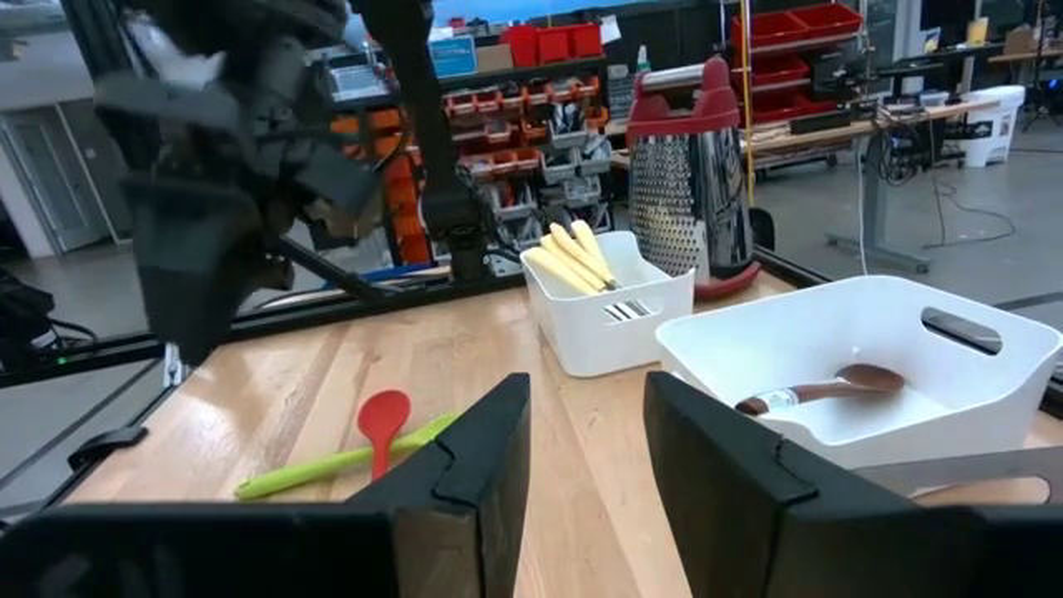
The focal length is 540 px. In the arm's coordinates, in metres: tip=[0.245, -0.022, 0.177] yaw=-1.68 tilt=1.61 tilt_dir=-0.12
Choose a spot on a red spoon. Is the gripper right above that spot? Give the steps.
Red spoon: pixel (386, 409)
Going straight down, the gripper lands: below the image
Offset right in the image: about -0.159 m
Offset up in the image: about 0.301 m
Image right, in the arm's axes = (cos(yaw), sin(yaw)) = (cos(-1.68), sin(-1.68)) = (-0.109, -0.994)
Image up, in the arm's axes = (-sin(yaw), cos(yaw)) = (0.994, -0.109)
Move = offset right * image right + offset up * image up = -0.159 * (-0.109, -0.994) + 0.301 * (0.994, -0.109) = (0.317, 0.125) m
New position = tip + move = (0.245, -0.022) + (0.317, 0.125) = (0.562, 0.103) m
Distance to move = sqrt(0.317^2 + 0.125^2) = 0.341 m
Lined up (within 0.02 m)? 0.341 >= 0.02, so no
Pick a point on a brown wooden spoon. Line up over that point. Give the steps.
Brown wooden spoon: pixel (861, 381)
Going straight down, the gripper lands: below the image
Offset right in the image: about 0.208 m
Offset up in the image: about 0.260 m
Image right, in the arm's axes = (cos(yaw), sin(yaw)) = (cos(-1.68), sin(-1.68)) = (-0.109, -0.994)
Image up, in the arm's axes = (-sin(yaw), cos(yaw)) = (0.994, -0.109)
Move = offset right * image right + offset up * image up = 0.208 * (-0.109, -0.994) + 0.260 * (0.994, -0.109) = (0.236, -0.235) m
New position = tip + move = (0.245, -0.022) + (0.236, -0.235) = (0.481, -0.257) m
Distance to move = sqrt(0.236^2 + (-0.235)^2) = 0.333 m
Already lined up (within 0.02 m)? 0.333 >= 0.02, so no
